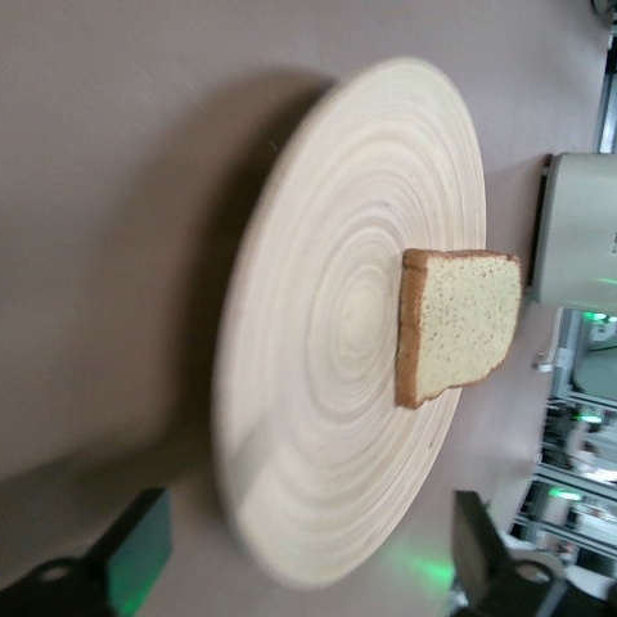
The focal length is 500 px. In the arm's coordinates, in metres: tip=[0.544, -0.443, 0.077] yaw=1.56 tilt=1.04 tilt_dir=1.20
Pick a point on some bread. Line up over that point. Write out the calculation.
Bread: pixel (459, 295)
Spot straight below the gripper: (214, 457)
Offset right in the image: about 0.206 m
Offset up in the image: about 0.001 m
Image right, in the arm's axes = (cos(yaw), sin(yaw)) = (cos(1.56), sin(1.56)) = (0.011, 1.000)
Image up, in the arm's axes = (-sin(yaw), cos(yaw)) = (-1.000, 0.011)
Move = offset right * image right + offset up * image up = 0.206 * (0.011, 1.000) + 0.001 * (-1.000, 0.011) = (0.001, 0.206) m
New position = tip + move = (0.544, -0.443) + (0.001, 0.206) = (0.545, -0.237) m
Distance to move = sqrt(0.001^2 + 0.206^2) = 0.206 m
Lined up before the move (within 0.02 m)? 0.206 >= 0.02, so no
